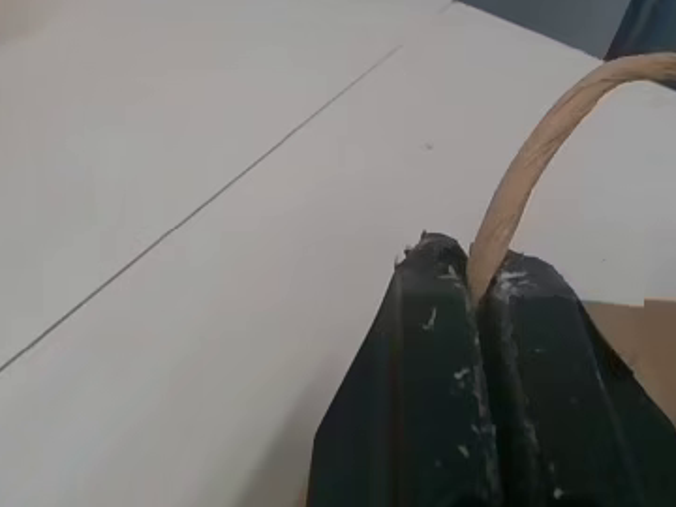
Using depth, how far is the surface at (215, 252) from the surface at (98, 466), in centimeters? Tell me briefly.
Looks like 11.1 centimeters.
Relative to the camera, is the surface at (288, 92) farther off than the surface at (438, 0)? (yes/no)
No
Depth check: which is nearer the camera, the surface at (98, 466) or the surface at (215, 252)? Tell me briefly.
Pretty sure it's the surface at (98, 466).
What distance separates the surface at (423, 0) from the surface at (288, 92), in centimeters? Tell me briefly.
Around 22.0 centimeters, point to point.
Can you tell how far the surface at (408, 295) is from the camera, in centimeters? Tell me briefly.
Somewhere near 7.5 centimeters.
